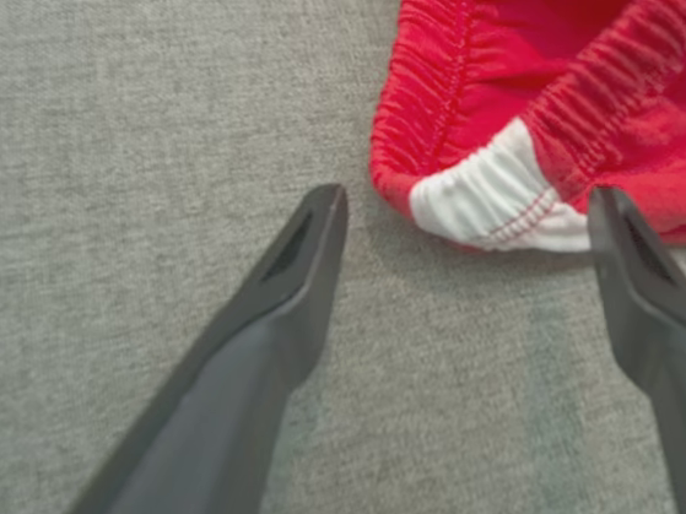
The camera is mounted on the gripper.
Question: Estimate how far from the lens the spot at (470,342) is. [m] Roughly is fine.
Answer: 0.11 m.

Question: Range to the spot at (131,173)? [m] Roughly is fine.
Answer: 0.12 m.

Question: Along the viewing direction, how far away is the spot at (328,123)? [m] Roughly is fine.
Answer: 0.12 m.

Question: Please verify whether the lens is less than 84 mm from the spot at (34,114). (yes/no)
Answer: No.

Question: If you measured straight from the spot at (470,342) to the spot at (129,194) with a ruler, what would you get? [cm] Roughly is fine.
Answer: 7 cm.

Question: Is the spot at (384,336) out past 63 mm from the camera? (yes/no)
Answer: Yes.

